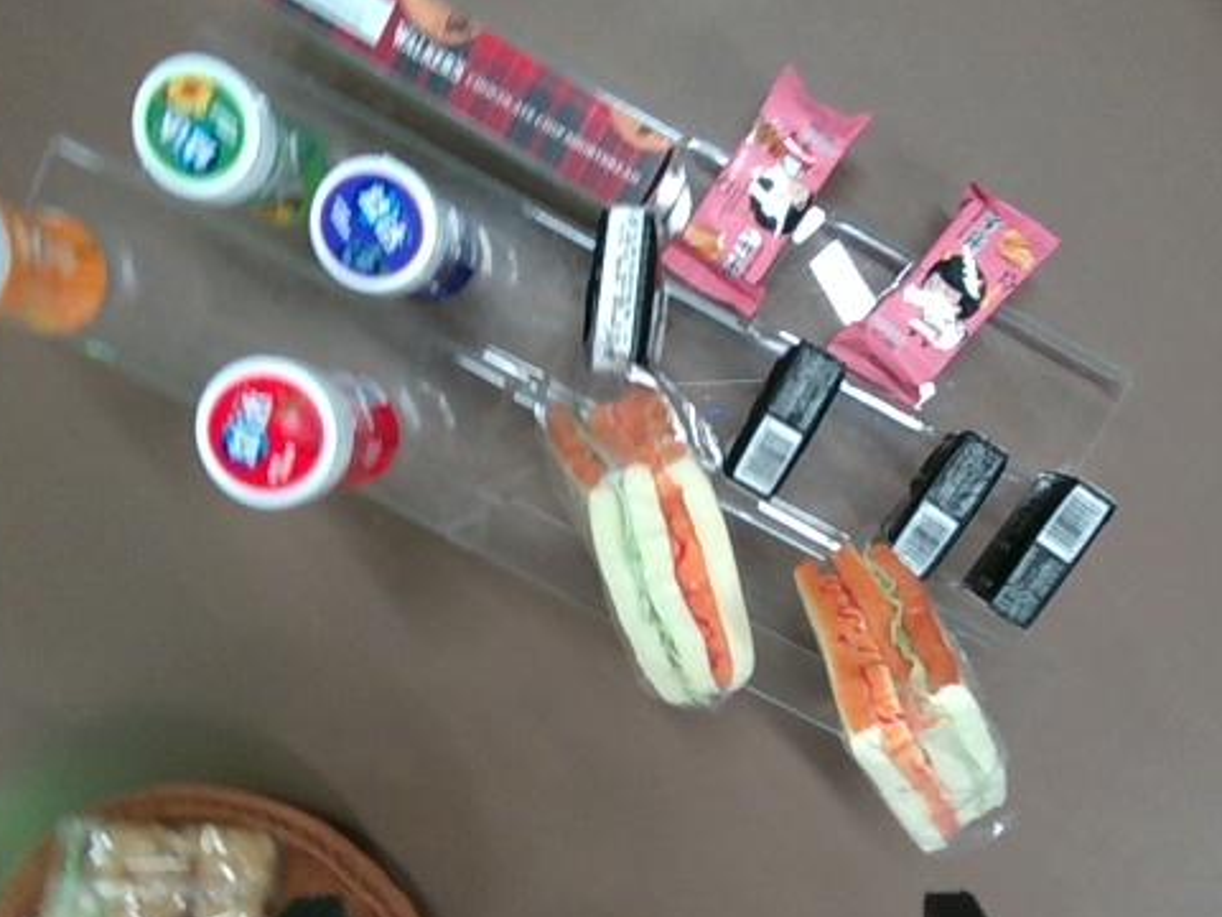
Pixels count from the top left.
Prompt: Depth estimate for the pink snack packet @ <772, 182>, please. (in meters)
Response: 0.506 meters

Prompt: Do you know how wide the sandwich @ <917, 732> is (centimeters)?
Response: 4.9 centimeters

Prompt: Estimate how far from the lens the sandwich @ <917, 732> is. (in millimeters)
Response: 357 millimeters

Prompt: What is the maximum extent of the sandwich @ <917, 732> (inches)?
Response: 5.3 inches

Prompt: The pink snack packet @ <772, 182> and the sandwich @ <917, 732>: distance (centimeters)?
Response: 30.2 centimeters

